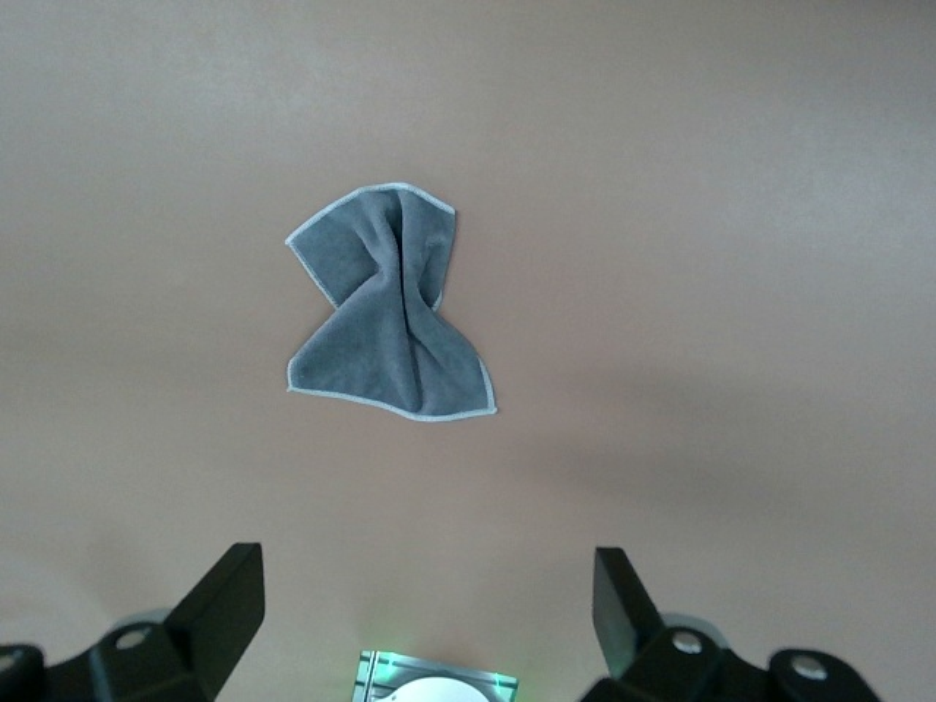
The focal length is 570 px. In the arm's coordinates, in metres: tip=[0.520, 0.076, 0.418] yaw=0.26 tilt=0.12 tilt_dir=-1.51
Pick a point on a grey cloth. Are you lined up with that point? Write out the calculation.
Grey cloth: pixel (375, 249)
Going straight down, the gripper lands at: (466, 314)
Offset right in the picture ≈ -0.088 m
Offset up in the picture ≈ 0.067 m
Picture right, in the arm's axes = (cos(yaw), sin(yaw)) = (cos(0.26), sin(0.26)) = (0.966, 0.257)
Picture up, in the arm's axes = (-sin(yaw), cos(yaw)) = (-0.257, 0.966)
Move = offset right × picture right + offset up × picture up = -0.088 × (0.966, 0.257) + 0.067 × (-0.257, 0.966) = (-0.102, 0.042) m
Target = tip + move = (0.520, 0.076) + (-0.102, 0.042) = (0.418, 0.118) m
Distance to move = √((-0.102)² + 0.042²) = 0.110 m
Lined up (within 0.02 m)? 0.110 ≥ 0.02, so no
